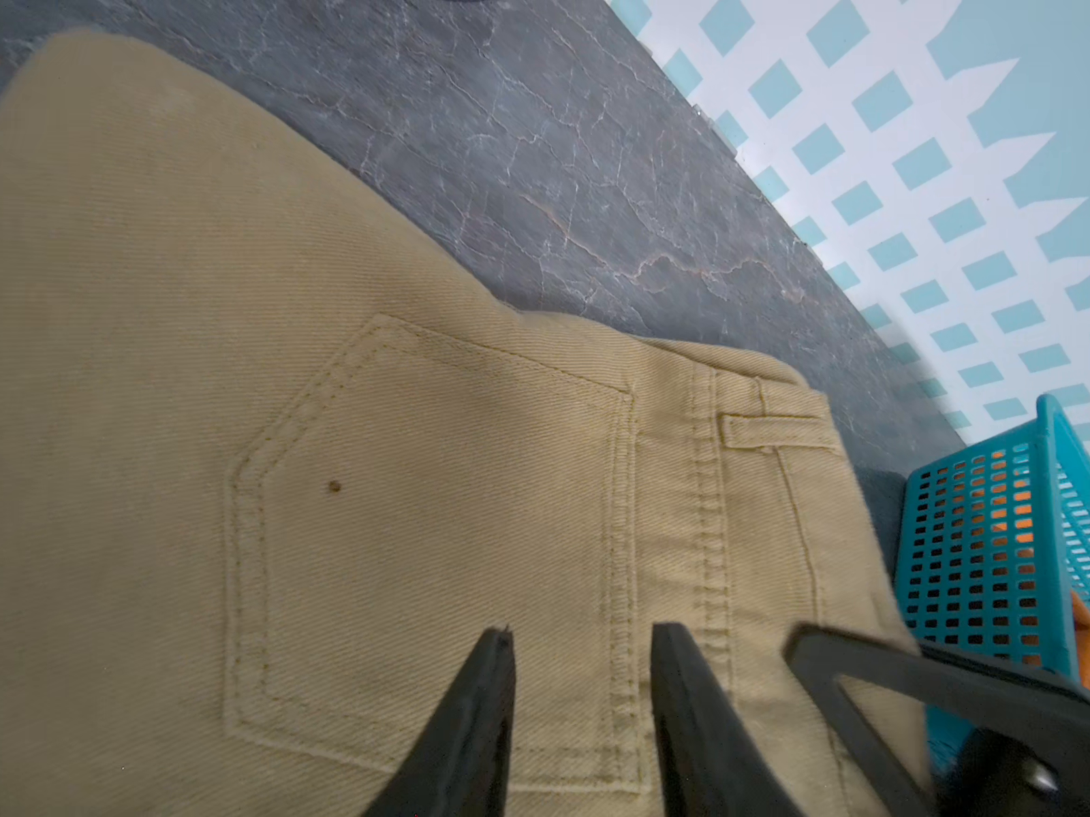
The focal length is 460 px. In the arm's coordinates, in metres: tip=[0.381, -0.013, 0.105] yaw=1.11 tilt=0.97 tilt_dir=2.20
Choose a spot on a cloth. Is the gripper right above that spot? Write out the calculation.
Cloth: at (268, 466)
Where the gripper would land: (452, 627)
Error right in the image ≈ -0.061 m
Error up in the image ≈ 0.044 m
Image right, in the arm's axes = (cos(yaw), sin(yaw)) = (cos(1.11), sin(1.11)) = (0.445, 0.896)
Image up, in the arm's axes = (-sin(yaw), cos(yaw)) = (-0.896, 0.445)
Move = error right × image right + error up × image up = -0.061 × (0.445, 0.896) + 0.044 × (-0.896, 0.445) = (-0.067, -0.035) m
New position = tip + move = (0.381, -0.013) + (-0.067, -0.035) = (0.314, -0.048) m
Distance to move = √((-0.067)² + (-0.035)²) = 0.076 m
Lined up (within 0.02 m)? 0.076 ≥ 0.02, so no
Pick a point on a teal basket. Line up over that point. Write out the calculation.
Teal basket: at (999, 515)
Where the gripper would land: (452, 627)
Error right in the image ≈ 0.355 m
Error up in the image ≈ 0.051 m
Image right, in the arm's axes = (cos(yaw), sin(yaw)) = (cos(1.11), sin(1.11)) = (0.445, 0.896)
Image up, in the arm's axes = (-sin(yaw), cos(yaw)) = (-0.896, 0.445)
Move = error right × image right + error up × image up = 0.355 × (0.445, 0.896) + 0.051 × (-0.896, 0.445) = (0.112, 0.341) m
New position = tip + move = (0.381, -0.013) + (0.112, 0.341) = (0.493, 0.328) m
Distance to move = √(0.112² + 0.341²) = 0.359 m
Lined up before the move (within 0.02 m)? 0.359 ≥ 0.02, so no
